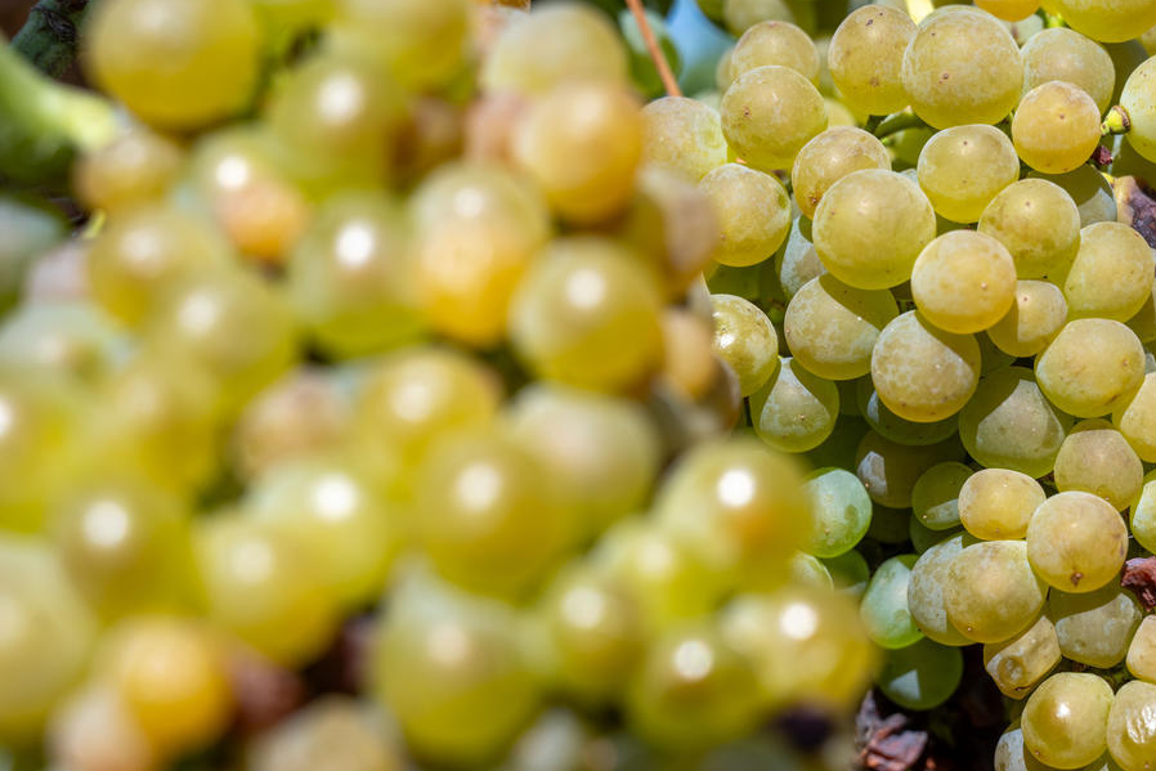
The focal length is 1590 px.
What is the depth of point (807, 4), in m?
0.237
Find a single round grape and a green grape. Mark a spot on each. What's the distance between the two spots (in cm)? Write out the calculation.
Single round grape: pixel (958, 83), depth ≈ 18.7 cm
Green grape: pixel (175, 44), depth ≈ 13.1 cm
Difference in the image plane ≈ 7.1 cm
Depth difference = 18.7 - 13.1 = 5.6 cm
Distance = √(difference in the image plane² + depth difference²) = √(7.1² + 5.6²) = 9.0 cm
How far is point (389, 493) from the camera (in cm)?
12.7
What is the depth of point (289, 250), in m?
0.132
